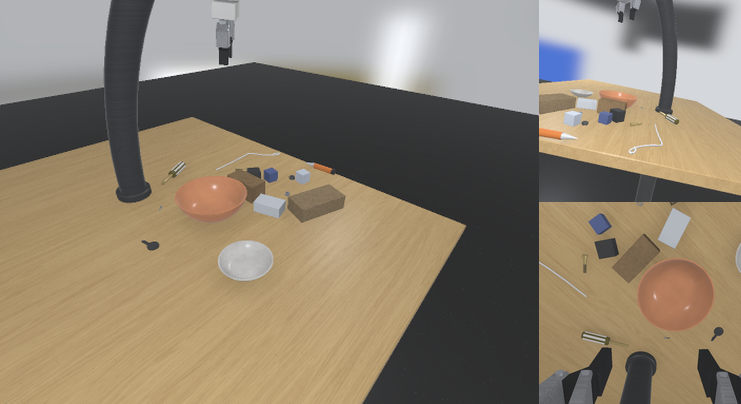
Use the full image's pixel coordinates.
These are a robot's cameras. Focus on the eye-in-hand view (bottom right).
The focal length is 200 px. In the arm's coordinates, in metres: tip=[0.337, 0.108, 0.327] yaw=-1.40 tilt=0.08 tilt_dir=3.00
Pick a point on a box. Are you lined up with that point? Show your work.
Box: at (636, 258)
Where the gripper would land: (660, 270)
Error right in the picture ~ -0.052 m
Error up in the picture ~ 0.031 m
Picture right, in the arm's axes = (cos(yaw), sin(yaw)) = (cos(-1.40), sin(-1.40)) = (0.170, -0.985)
Picture up, in the arm's axes = (-sin(yaw), cos(yaw)) = (0.985, 0.170)
Move = error right * picture right + error up * picture up = -0.052 * (0.170, -0.985) + 0.031 * (0.985, 0.170) = (0.022, 0.056) m
Goal = tip + move = (0.337, 0.108) + (0.022, 0.056) = (0.359, 0.164) m
Distance to move = sqrt(0.022**2 + 0.056**2) = 0.060 m
Lined up (within 0.02 m)? 0.060 >= 0.02, so no
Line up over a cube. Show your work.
Cube: at (606, 248)
Where the gripper would land: (660, 270)
Error right in the picture ~ -0.118 m
Error up in the picture ~ 0.050 m
Picture right, in the arm's axes = (cos(yaw), sin(yaw)) = (cos(-1.40), sin(-1.40)) = (0.170, -0.985)
Picture up, in the arm's axes = (-sin(yaw), cos(yaw)) = (0.985, 0.170)
Move = error right * picture right + error up * picture up = -0.118 * (0.170, -0.985) + 0.050 * (0.985, 0.170) = (0.029, 0.125) m
Goal = tip + move = (0.337, 0.108) + (0.029, 0.125) = (0.366, 0.233) m
Distance to move = sqrt(0.029**2 + 0.125**2) = 0.128 m
Lined up before moving (within 0.02 m)? 0.128 >= 0.02, so no
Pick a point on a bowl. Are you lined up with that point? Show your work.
Bowl: at (675, 294)
Where the gripper would land: (660, 270)
Error right in the picture ~ 0.040 m
Error up in the picture ~ -0.064 m
Picture right, in the arm's axes = (cos(yaw), sin(yaw)) = (cos(-1.40), sin(-1.40)) = (0.170, -0.985)
Picture up, in the arm's axes = (-sin(yaw), cos(yaw)) = (0.985, 0.170)
Move = error right * picture right + error up * picture up = 0.040 * (0.170, -0.985) + (-0.064) * (0.985, 0.170) = (-0.056, -0.050) m
Goal = tip + move = (0.337, 0.108) + (-0.056, -0.050) = (0.281, 0.058) m
Distance to move = sqrt((-0.056)**2 + (-0.050)**2) = 0.075 m
Lined up (within 0.02 m)? 0.075 >= 0.02, so no
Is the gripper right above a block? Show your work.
Block: at (600, 224)
Where the gripper would land: (660, 270)
Error right in the picture ~ -0.131 m
Error up in the picture ~ 0.099 m
Picture right, in the arm's axes = (cos(yaw), sin(yaw)) = (cos(-1.40), sin(-1.40)) = (0.170, -0.985)
Picture up, in the arm's axes = (-sin(yaw), cos(yaw)) = (0.985, 0.170)
Move = error right * picture right + error up * picture up = -0.131 * (0.170, -0.985) + 0.099 * (0.985, 0.170) = (0.075, 0.146) m
Goal = tip + move = (0.337, 0.108) + (0.075, 0.146) = (0.412, 0.254) m
Distance to move = sqrt(0.075**2 + 0.146**2) = 0.164 m
Lined up (within 0.02 m)? 0.164 >= 0.02, so no
